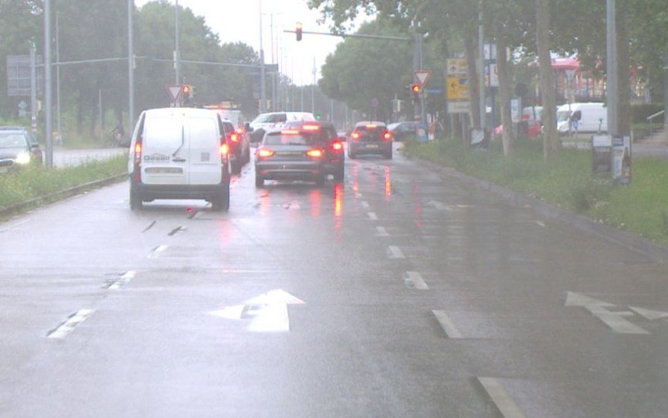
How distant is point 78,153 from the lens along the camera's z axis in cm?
5993

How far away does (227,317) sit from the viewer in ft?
68.9

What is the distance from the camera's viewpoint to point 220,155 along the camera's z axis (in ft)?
151

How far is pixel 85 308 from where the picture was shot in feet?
72.9

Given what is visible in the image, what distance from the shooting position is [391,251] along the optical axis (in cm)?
3231

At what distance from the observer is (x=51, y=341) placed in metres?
18.8

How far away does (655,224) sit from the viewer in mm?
35305

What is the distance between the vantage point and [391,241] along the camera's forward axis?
3233 centimetres

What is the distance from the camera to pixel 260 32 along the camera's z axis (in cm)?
3258
